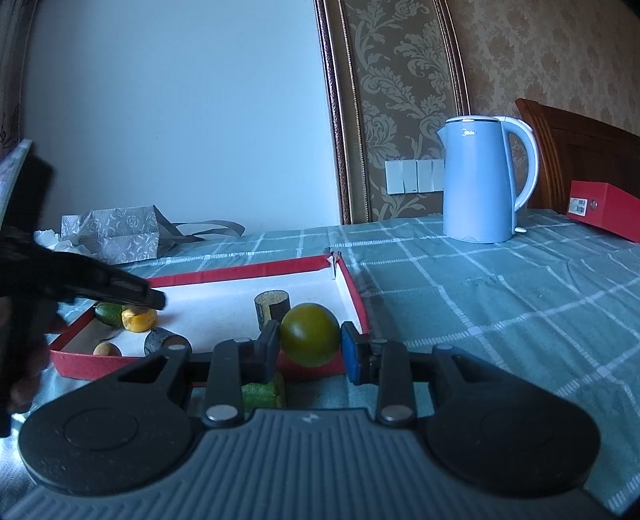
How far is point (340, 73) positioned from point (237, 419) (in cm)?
81.2

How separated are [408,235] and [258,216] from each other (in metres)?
0.444

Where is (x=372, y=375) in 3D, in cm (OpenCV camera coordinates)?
(2.1, 4.1, 9.3)

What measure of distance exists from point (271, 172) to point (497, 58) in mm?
865

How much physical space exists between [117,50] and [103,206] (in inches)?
22.27

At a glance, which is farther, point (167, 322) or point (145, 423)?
point (167, 322)

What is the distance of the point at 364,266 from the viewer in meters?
0.441

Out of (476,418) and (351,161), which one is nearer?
(476,418)

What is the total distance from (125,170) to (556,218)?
127.9 centimetres

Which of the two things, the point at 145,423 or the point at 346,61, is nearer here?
the point at 145,423

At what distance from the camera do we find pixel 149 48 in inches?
27.29

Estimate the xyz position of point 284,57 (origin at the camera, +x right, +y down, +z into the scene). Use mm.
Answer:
(-69, -553, 706)

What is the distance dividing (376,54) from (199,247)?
68.6 centimetres

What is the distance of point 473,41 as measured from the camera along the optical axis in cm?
67.9

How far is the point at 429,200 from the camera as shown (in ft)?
2.555

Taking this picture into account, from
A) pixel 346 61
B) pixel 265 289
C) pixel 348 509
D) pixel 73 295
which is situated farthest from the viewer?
pixel 346 61

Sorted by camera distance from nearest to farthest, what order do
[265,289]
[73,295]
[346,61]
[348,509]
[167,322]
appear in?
[348,509] → [73,295] → [167,322] → [265,289] → [346,61]

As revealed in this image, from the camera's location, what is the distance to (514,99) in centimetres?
73.1

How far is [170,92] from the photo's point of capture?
742 mm

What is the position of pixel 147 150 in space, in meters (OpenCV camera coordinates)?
(-0.505, -0.325, 0.795)

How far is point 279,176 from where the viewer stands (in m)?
0.807

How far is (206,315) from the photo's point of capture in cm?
33.3

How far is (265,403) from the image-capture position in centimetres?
17.0
